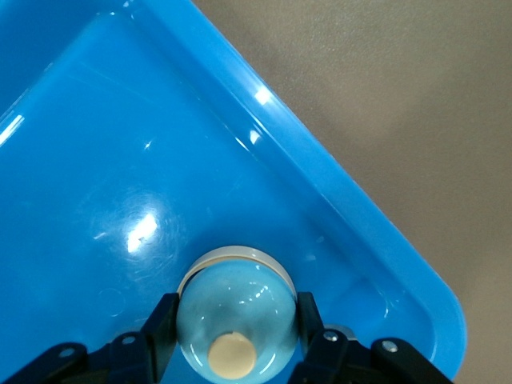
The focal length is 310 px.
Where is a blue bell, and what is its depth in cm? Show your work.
Position in the image: (236, 320)
Opposite edges: (177, 314), (296, 314)
Apparent span = 296 - 177 = 119 px
True span: about 5.4 cm
Distance = focal length * true span / apparent span = 310 * 5.4 / 119 = 14.1 cm
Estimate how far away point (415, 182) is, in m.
0.16
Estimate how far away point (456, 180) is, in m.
0.16
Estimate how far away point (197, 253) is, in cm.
16.9
